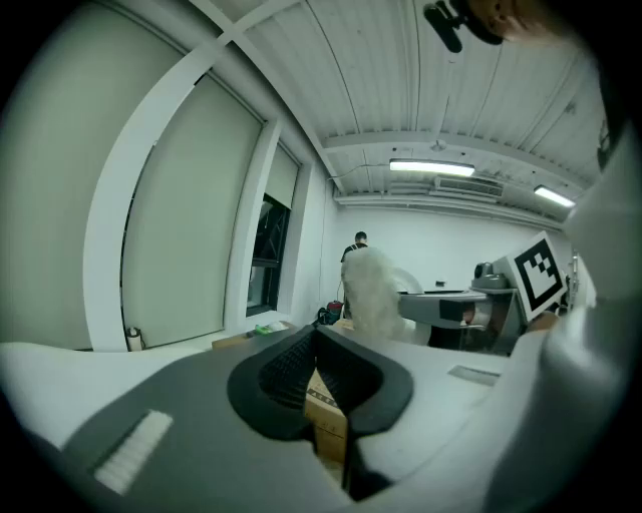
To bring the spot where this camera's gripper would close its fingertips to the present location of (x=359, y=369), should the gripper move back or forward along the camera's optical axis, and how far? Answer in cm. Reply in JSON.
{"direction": "back", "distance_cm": 4.6}

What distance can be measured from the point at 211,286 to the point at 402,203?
10.757 feet

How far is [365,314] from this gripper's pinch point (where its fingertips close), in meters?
0.056

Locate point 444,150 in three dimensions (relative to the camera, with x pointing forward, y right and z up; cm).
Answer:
(155.2, 183.3, 151.2)

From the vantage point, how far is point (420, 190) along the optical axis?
96.45 inches

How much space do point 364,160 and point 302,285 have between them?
2.270 meters

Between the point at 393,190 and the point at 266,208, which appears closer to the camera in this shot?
the point at 266,208

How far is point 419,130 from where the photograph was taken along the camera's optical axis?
4.542 feet

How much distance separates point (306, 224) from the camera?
2.097m

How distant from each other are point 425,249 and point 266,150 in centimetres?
320.0

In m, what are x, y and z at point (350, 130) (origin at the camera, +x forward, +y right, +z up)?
(1.692, 0.430, 1.684)

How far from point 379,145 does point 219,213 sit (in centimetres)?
200.0

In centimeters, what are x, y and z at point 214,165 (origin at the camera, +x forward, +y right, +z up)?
(97.1, -84.6, 71.7)

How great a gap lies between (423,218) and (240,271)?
11.214 feet

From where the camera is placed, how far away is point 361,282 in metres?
0.157

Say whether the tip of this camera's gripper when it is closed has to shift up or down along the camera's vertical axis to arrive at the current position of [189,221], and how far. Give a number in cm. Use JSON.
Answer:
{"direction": "up", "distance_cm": 28.6}

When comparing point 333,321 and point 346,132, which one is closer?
point 346,132

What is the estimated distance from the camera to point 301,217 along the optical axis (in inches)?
79.27

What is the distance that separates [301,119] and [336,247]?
2456 millimetres

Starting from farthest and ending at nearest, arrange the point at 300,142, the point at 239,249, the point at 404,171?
the point at 404,171
the point at 300,142
the point at 239,249

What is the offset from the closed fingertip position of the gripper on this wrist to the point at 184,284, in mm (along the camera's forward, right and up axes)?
(758, -984, -163)

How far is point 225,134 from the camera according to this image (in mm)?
976

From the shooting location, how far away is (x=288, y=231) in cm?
205.3

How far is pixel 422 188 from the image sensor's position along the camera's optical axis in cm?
243.6

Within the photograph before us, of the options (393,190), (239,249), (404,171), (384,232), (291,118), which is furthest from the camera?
(384,232)

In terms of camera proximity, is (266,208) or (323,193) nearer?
(266,208)

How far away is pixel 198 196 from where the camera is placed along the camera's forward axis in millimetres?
909
